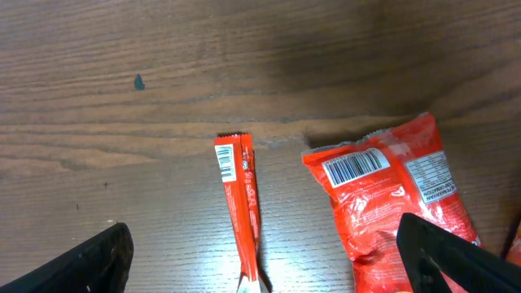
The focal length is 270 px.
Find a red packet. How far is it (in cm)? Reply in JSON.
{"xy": [383, 174], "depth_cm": 18.9}
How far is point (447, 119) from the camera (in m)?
0.217
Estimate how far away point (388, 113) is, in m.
0.224
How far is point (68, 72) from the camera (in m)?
0.267
